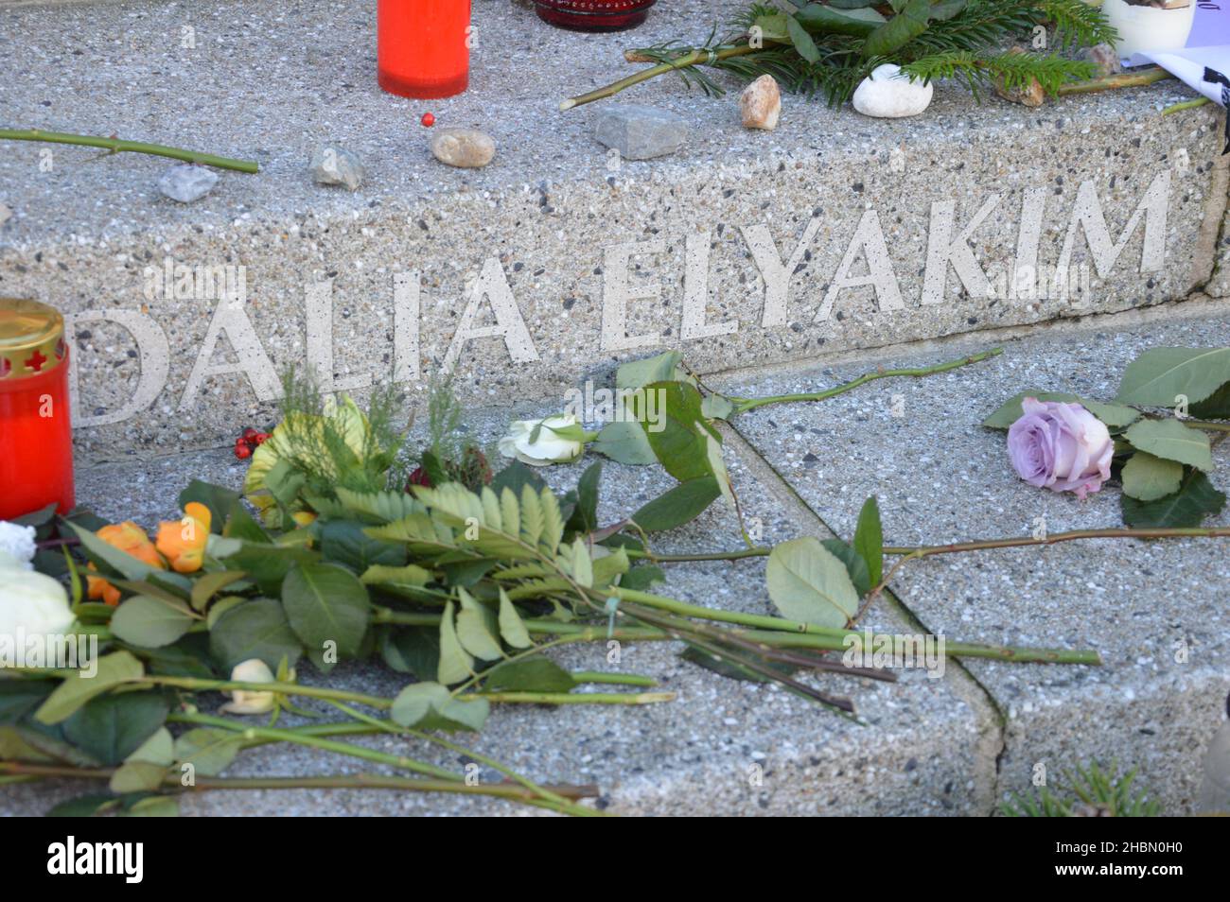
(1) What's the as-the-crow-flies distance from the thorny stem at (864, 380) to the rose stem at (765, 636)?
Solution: 0.31 m.
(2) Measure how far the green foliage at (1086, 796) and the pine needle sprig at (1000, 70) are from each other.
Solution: 0.53 m.
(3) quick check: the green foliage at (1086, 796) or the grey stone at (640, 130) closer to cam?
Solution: The green foliage.
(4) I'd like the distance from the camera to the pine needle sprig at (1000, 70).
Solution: 1.40 m.
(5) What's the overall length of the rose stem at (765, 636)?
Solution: 0.40 m.
